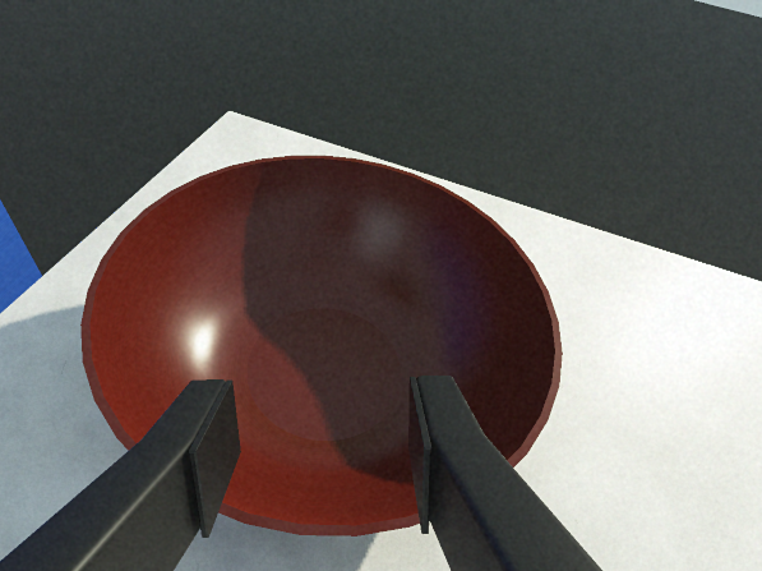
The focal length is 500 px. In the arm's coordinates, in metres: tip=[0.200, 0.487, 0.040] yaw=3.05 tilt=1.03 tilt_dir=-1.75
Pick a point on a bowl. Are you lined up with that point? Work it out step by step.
Bowl: at (321, 330)
Spot straight below the gripper: (309, 512)
Offset right in the image: about 0.002 m
Offset up in the image: about 0.102 m
Image right, in the arm's axes = (cos(yaw), sin(yaw)) = (cos(3.05), sin(3.05)) = (-0.996, 0.091)
Image up, in the arm's axes = (-sin(yaw), cos(yaw)) = (-0.091, -0.996)
Move = offset right * image right + offset up * image up = 0.002 * (-0.996, 0.091) + 0.102 * (-0.091, -0.996) = (-0.011, -0.101) m
New position = tip + move = (0.200, 0.487) + (-0.011, -0.101) = (0.189, 0.386) m
Distance to move = sqrt((-0.011)^2 + (-0.101)^2) = 0.102 m
Lined up (within 0.02 m)? 0.102 >= 0.02, so no
